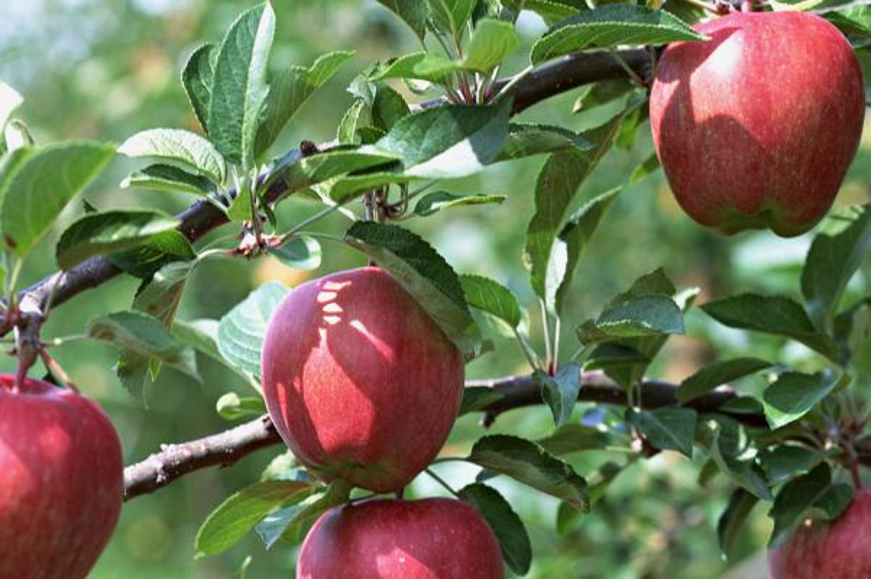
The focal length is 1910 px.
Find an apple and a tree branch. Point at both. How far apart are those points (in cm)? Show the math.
Apple: at (359, 379), depth ≈ 65.3 cm
Tree branch: at (512, 400), depth ≈ 76.5 cm
Difference in the image plane ≈ 5.8 cm
Depth difference = 76.5 − 65.3 = 11.2 cm
Straight-line distance = √(difference in the image plane² + depth difference²) = √(5.8² + 11.2²) = 12.6 cm
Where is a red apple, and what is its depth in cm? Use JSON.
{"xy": [757, 119], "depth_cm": 69.0}
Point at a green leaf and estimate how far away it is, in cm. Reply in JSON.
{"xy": [560, 197], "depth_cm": 80.2}
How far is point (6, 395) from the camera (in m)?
0.572
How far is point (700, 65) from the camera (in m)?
0.696
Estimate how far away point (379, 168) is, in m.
0.637
